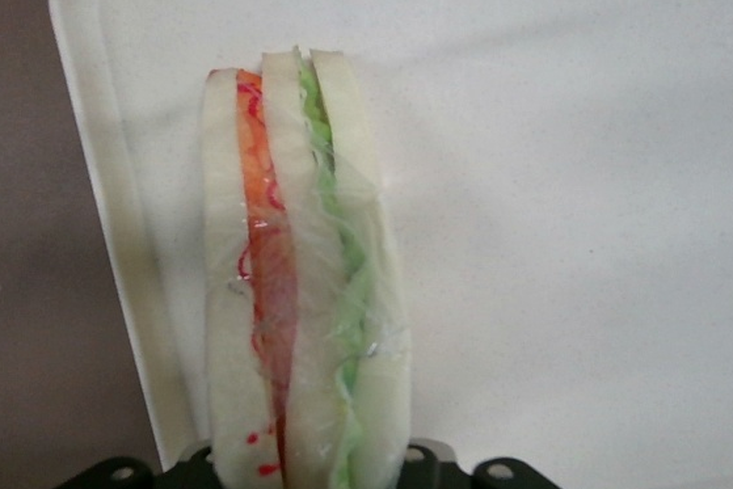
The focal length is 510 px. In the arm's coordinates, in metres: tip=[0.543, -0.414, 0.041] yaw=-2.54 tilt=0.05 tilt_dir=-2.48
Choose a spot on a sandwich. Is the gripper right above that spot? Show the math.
Sandwich: pixel (300, 311)
Where the gripper would land: (331, 369)
Error right in the picture ≈ -0.005 m
Error up in the picture ≈ 0.048 m
Picture right, in the arm's axes = (cos(yaw), sin(yaw)) = (cos(-2.54), sin(-2.54)) = (-0.824, -0.566)
Picture up, in the arm's axes = (-sin(yaw), cos(yaw)) = (0.566, -0.824)
Move = error right × picture right + error up × picture up = -0.005 × (-0.824, -0.566) + 0.048 × (0.566, -0.824) = (0.031, -0.037) m
Goal = tip + move = (0.543, -0.414) + (0.031, -0.037) = (0.574, -0.451) m
Length of the move = √(0.031² + (-0.037)²) = 0.048 m
Lined up (within 0.02 m)? 0.048 ≥ 0.02, so no
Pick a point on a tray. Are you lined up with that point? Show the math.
Tray: pixel (574, 195)
Where the gripper would land: (331, 369)
Error right in the picture ≈ 0.094 m
Error up in the picture ≈ 0.068 m
Picture right, in the arm's axes = (cos(yaw), sin(yaw)) = (cos(-2.54), sin(-2.54)) = (-0.824, -0.566)
Picture up, in the arm's axes = (-sin(yaw), cos(yaw)) = (0.566, -0.824)
Move = error right × picture right + error up × picture up = 0.094 × (-0.824, -0.566) + 0.068 × (0.566, -0.824) = (-0.039, -0.109) m
Goal = tip + move = (0.543, -0.414) + (-0.039, -0.109) = (0.504, -0.523) m
Length of the move = √((-0.039)² + (-0.109)²) = 0.116 m
Lined up (within 0.02 m)? 0.116 ≥ 0.02, so no
